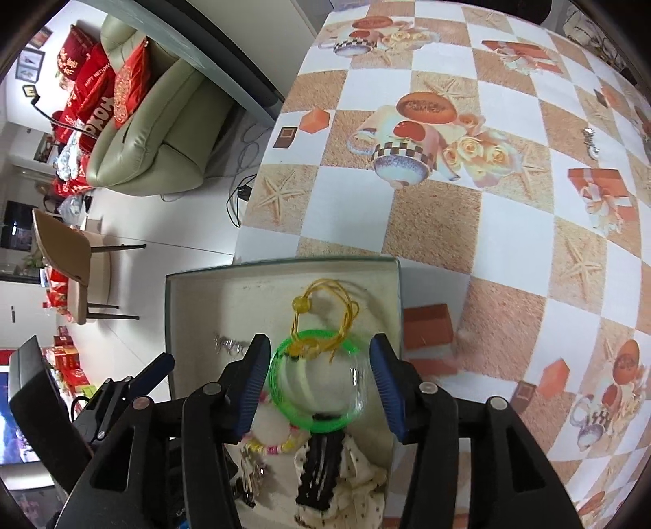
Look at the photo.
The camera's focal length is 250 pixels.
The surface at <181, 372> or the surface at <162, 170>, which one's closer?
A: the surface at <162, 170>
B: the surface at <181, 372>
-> B
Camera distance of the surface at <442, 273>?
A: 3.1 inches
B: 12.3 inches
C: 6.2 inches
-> C
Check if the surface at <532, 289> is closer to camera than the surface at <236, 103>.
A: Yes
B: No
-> A
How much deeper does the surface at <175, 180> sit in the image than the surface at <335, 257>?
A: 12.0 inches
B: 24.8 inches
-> B
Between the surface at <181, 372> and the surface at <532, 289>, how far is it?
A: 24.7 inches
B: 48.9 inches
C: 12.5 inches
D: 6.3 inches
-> C
